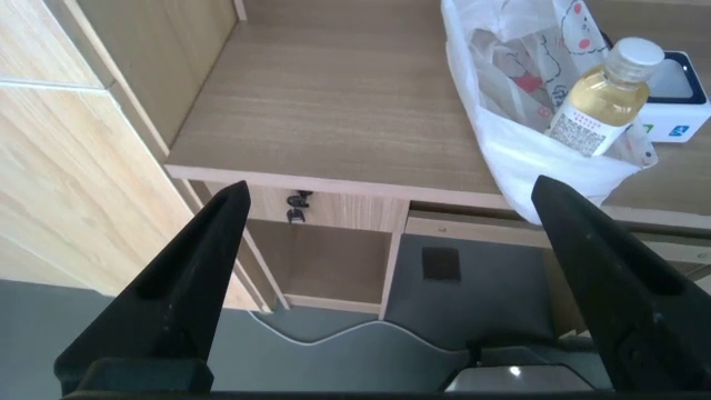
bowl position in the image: no bowl in view
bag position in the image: (533,100)
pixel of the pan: not visible
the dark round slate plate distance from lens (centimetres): not in this picture
